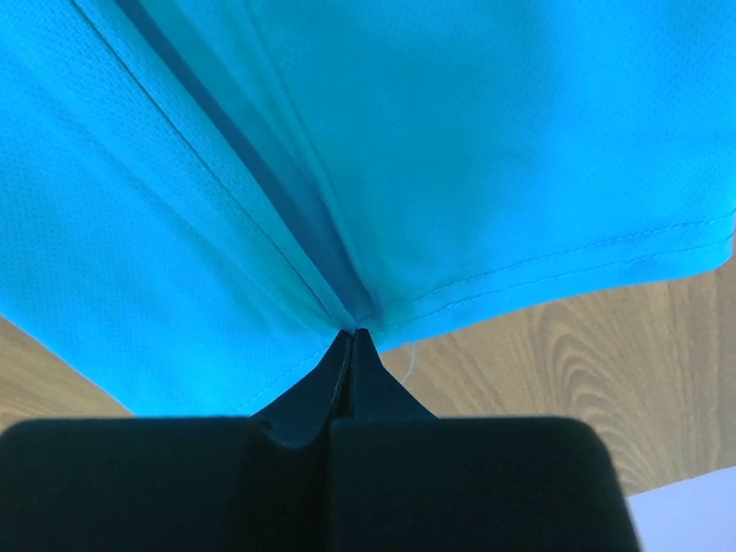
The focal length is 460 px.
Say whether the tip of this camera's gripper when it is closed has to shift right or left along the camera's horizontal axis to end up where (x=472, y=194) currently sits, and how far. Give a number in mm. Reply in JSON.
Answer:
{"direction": "right", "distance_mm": 33}

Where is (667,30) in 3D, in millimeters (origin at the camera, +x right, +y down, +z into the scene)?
(68, -57, 102)

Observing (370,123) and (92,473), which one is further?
(370,123)

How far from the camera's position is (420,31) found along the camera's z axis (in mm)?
99

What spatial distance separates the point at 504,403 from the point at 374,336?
0.096m

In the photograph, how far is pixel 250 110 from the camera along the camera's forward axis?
11.0 cm

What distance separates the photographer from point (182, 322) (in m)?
0.153

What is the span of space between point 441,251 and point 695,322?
132 millimetres

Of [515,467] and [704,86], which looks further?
[704,86]

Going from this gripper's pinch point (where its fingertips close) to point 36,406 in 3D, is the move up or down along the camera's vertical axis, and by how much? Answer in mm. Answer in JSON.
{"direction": "down", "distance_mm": 33}

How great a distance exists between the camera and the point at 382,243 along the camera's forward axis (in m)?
0.135

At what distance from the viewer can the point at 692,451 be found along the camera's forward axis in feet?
0.906

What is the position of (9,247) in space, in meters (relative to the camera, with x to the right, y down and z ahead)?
(-0.105, -0.009, 0.130)

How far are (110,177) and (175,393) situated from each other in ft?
0.296

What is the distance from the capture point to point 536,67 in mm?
105

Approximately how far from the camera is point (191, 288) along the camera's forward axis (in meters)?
0.144

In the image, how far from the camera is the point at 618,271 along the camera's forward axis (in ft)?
0.480

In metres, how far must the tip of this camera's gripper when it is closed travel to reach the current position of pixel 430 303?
0.027

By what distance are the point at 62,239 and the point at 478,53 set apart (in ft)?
0.408

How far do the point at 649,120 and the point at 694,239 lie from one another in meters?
0.045

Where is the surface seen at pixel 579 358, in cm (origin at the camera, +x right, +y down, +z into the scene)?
(9.2, 3.5, 20.0)

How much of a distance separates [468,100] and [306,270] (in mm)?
65

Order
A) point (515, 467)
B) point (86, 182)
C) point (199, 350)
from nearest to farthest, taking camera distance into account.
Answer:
point (515, 467)
point (86, 182)
point (199, 350)

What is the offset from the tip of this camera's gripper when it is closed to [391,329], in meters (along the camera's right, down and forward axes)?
(0.012, -0.002, 0.005)

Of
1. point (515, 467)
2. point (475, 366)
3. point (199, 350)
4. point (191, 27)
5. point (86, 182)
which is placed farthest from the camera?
point (475, 366)

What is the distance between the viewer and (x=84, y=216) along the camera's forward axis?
0.418ft

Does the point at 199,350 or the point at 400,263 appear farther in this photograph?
the point at 199,350
